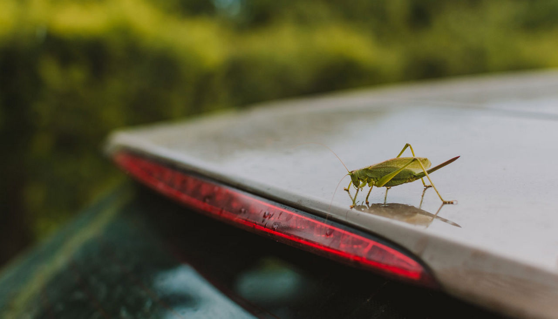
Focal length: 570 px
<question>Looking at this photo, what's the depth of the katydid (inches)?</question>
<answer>about 10.6 inches</answer>
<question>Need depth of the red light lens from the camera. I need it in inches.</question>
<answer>about 10.2 inches</answer>
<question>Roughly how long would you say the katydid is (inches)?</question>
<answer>about 2.1 inches</answer>
